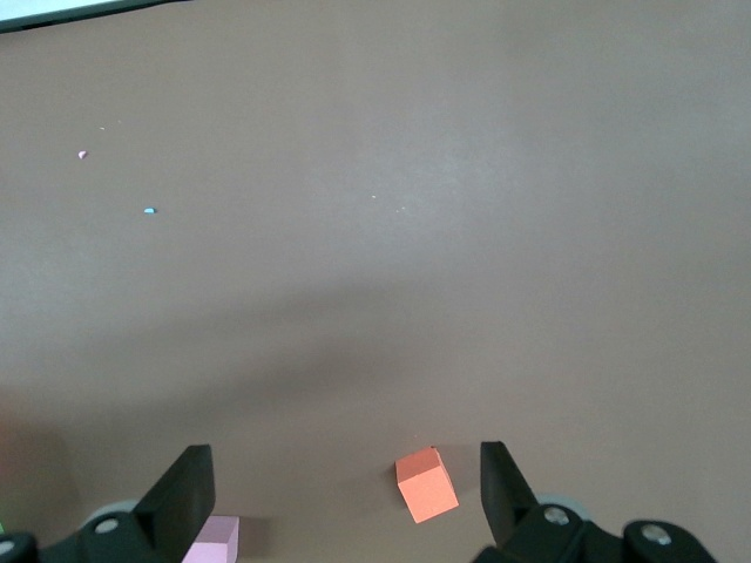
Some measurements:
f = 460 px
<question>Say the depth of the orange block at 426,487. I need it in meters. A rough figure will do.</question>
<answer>That's 0.57 m.</answer>
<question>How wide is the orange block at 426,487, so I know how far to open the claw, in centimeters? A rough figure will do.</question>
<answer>6 cm or so.</answer>
